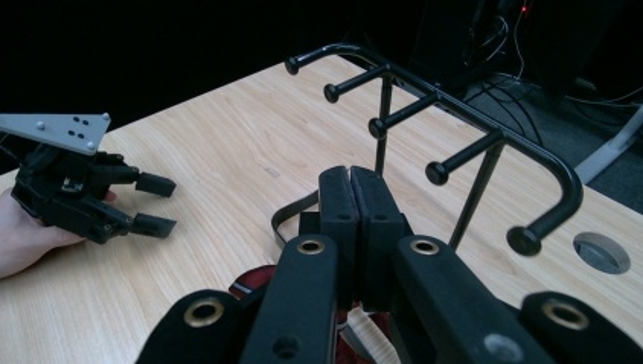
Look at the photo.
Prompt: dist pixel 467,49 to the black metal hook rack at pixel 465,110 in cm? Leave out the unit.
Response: 157.2

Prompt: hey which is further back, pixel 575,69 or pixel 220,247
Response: pixel 575,69

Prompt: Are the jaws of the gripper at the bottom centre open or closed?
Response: The gripper is closed, with its two jaws pressed together.

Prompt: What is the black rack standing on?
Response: It is standing on a light wooden table.

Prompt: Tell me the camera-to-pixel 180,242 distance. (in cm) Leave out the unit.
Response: 35.6

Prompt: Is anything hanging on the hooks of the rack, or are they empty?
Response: The hooks are empty.

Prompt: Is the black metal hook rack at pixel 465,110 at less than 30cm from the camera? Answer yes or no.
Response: Yes

